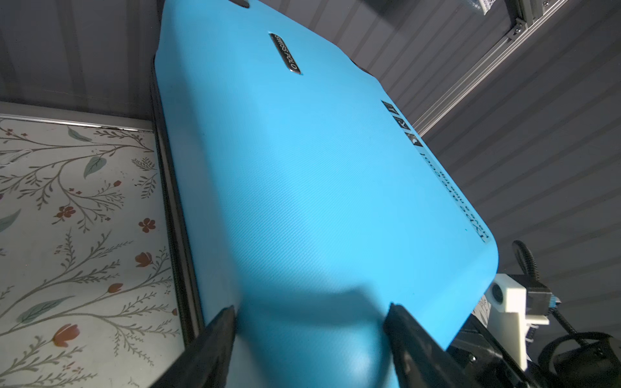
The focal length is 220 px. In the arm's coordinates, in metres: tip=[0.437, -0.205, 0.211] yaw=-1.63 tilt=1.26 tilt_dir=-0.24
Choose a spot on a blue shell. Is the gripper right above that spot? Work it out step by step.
Blue shell: pixel (319, 184)
Where the gripper would land: (309, 320)
Offset right in the picture ≈ -0.007 m (measured parallel to the ground, though from here the point appears right of the landing spot)
Offset up in the picture ≈ 0.054 m
Picture right, in the arm's axes = (cos(yaw), sin(yaw)) = (cos(-1.63), sin(-1.63)) = (-0.059, -0.998)
Picture up, in the arm's axes = (-sin(yaw), cos(yaw)) = (0.998, -0.059)
Move = offset right × picture right + offset up × picture up = -0.007 × (-0.059, -0.998) + 0.054 × (0.998, -0.059) = (0.054, 0.004) m
Target = tip + move = (0.437, -0.205) + (0.054, 0.004) = (0.491, -0.201) m
Distance to move = √(0.054² + 0.004²) = 0.054 m
Lined up (within 0.02 m)? 0.054 ≥ 0.02, so no
